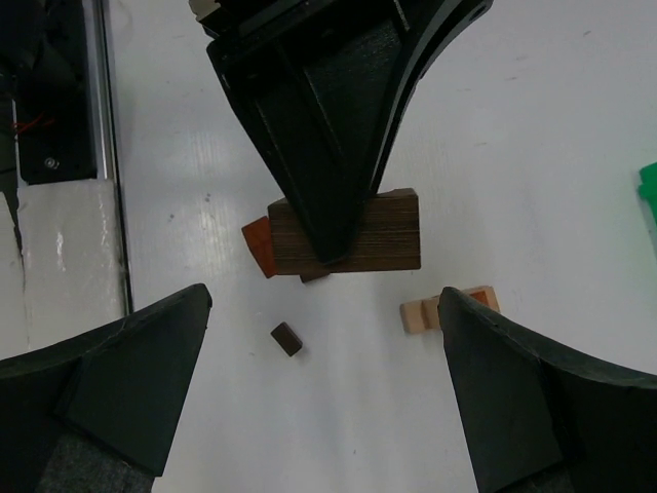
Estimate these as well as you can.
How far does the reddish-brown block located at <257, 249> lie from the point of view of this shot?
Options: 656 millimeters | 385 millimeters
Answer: 385 millimeters
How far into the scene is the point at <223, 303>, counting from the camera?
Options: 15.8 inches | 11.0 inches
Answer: 15.8 inches
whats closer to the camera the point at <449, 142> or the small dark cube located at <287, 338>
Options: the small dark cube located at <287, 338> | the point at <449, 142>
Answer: the small dark cube located at <287, 338>
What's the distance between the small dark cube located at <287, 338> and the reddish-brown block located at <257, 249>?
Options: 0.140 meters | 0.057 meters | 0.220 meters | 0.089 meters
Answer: 0.089 meters
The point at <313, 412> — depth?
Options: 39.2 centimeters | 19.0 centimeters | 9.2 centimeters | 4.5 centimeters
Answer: 39.2 centimeters
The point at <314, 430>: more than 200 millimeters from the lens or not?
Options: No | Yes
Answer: Yes
